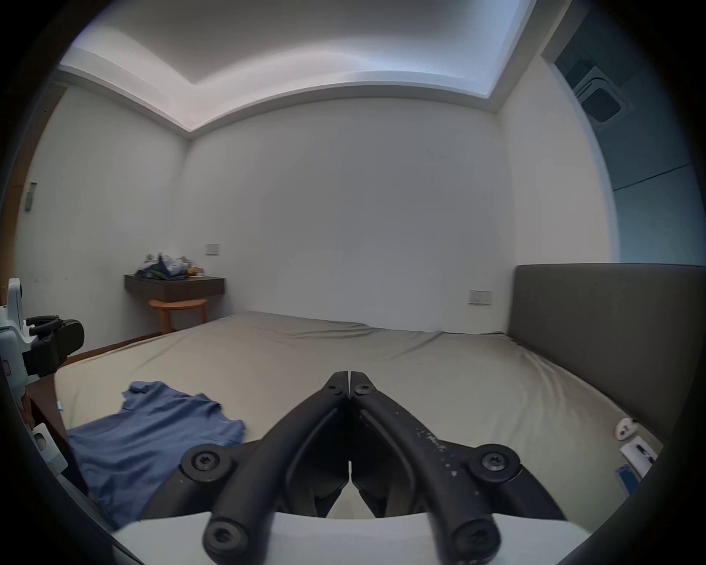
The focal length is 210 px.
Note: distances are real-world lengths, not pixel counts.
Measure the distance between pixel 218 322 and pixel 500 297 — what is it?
76.26 inches

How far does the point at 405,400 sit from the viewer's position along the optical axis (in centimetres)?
57.3

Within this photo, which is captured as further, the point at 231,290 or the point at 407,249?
the point at 231,290

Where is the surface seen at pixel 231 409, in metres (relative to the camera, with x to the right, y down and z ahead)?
(-0.335, 0.345, 0.440)

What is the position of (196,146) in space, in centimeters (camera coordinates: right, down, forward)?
(-178.8, -155.3, 158.9)

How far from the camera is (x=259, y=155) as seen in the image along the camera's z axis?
147.3cm

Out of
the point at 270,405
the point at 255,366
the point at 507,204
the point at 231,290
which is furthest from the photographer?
the point at 231,290

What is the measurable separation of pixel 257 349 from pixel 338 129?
163.4 cm

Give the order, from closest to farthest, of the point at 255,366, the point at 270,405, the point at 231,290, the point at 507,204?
the point at 270,405, the point at 255,366, the point at 507,204, the point at 231,290

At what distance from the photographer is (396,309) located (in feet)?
4.547

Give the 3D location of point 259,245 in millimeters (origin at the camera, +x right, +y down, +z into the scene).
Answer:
(-737, -295, 1516)

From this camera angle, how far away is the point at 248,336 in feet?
3.319

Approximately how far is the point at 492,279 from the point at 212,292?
213.5cm

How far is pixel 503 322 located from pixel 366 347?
1.058 m

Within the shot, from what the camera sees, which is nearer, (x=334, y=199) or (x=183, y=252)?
(x=334, y=199)

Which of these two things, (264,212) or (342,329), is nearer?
(342,329)

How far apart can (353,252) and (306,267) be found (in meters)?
0.355

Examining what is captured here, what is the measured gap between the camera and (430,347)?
1.054m

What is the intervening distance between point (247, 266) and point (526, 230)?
211.0 cm

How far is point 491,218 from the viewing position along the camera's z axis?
4.069 ft

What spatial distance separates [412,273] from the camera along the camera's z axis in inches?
53.42

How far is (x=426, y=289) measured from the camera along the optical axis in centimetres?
134.7

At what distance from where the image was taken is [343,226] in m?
1.407
